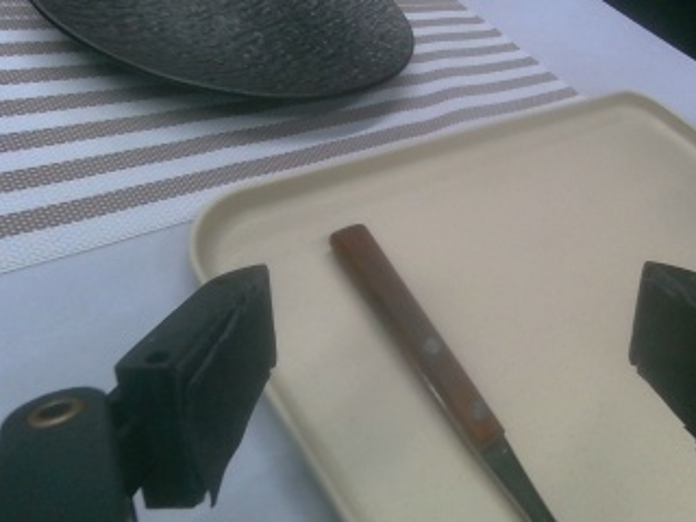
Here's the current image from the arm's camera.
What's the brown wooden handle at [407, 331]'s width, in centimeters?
1.4 centimeters
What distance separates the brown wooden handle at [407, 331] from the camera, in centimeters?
17.6 centimeters
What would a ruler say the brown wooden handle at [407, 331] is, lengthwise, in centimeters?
9.8 centimeters
